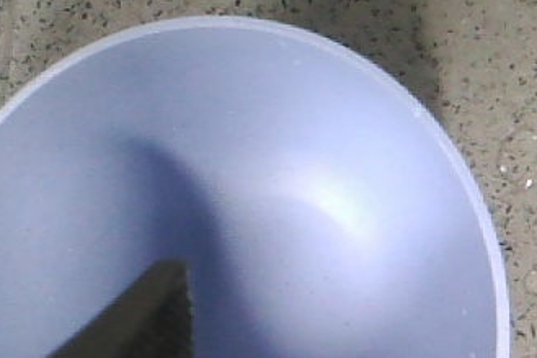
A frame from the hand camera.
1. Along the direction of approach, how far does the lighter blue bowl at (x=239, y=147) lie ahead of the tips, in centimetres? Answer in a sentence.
Ignoring sideways offset, the lighter blue bowl at (x=239, y=147) is ahead of the fingertips along the gripper's pointing direction by 13.4 cm.
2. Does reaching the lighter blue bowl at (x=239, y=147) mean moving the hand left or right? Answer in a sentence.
To line up with the lighter blue bowl at (x=239, y=147), the gripper must shift left.
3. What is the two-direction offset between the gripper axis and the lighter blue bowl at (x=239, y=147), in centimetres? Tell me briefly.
It's 4.6 cm to the left and 3.4 cm down.
